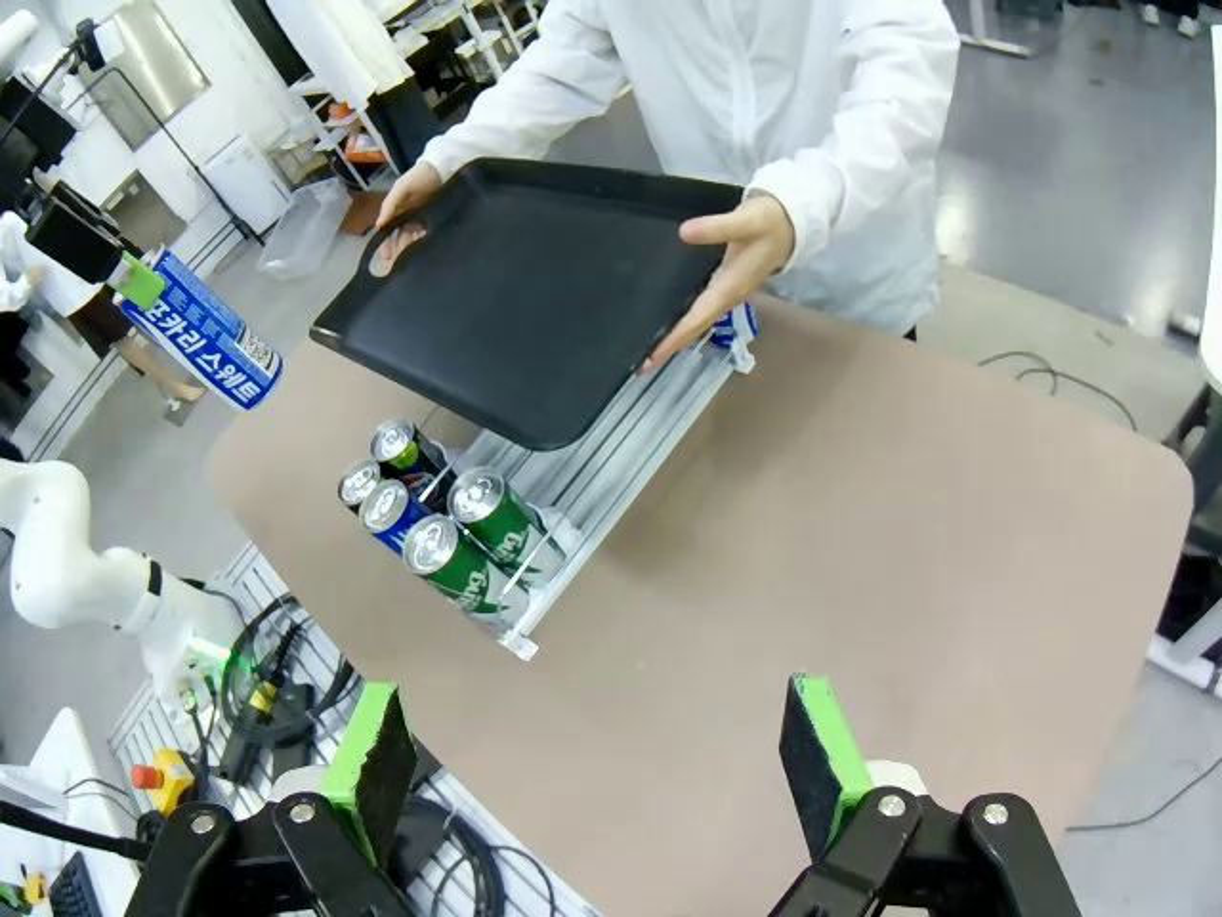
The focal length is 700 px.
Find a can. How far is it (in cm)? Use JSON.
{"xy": [443, 554], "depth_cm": 52.7}
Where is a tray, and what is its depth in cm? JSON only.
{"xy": [548, 272], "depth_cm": 60.7}
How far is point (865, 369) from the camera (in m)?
0.655
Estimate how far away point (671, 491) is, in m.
0.658
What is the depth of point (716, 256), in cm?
53.6
